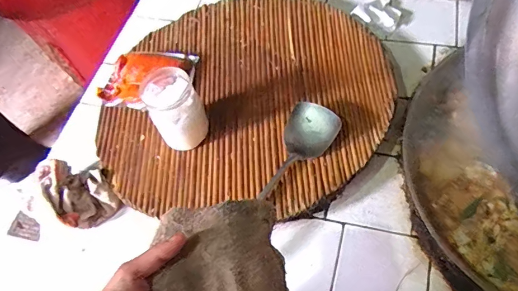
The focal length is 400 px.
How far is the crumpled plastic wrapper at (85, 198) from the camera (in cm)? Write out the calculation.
Edge pixels: (51, 159), (91, 228)
Actual span ≈ 14.2 cm
Apparent span = √((91 − 51)² + (228 − 159)²) = 80 px
Depth = focal length × actual span / apparent span = 400 × 14.2 / 80 = 71.0 cm
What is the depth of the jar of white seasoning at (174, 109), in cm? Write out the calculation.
Edge pixels: (156, 70), (196, 147)
Actual span ≈ 15.0 cm
Apparent span = √((196 − 156)² + (147 − 70)²) = 87 px
Depth = focal length × actual span / apparent span = 400 × 15.0 / 87 = 69.0 cm
